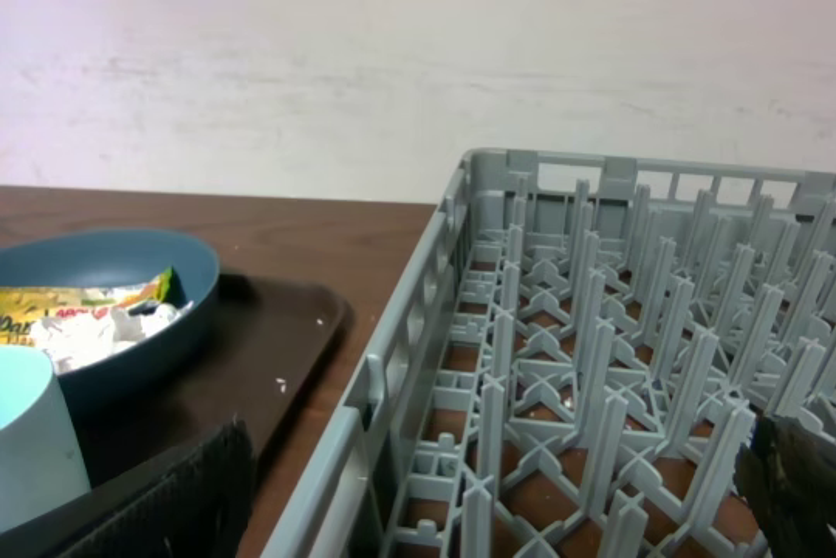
Q: Cropping away the half of the image without the light-blue cup at [30, 450], which half would be kept, right or left?
A: left
Q: Which side of the light-blue cup at [30, 450] do I put my fingers on to slide it farther from the gripper, right or left, in the camera view?
A: right
Q: If the rack at [650, 372] gets towed away from the middle of the image, which side goes first, right or left?
A: right
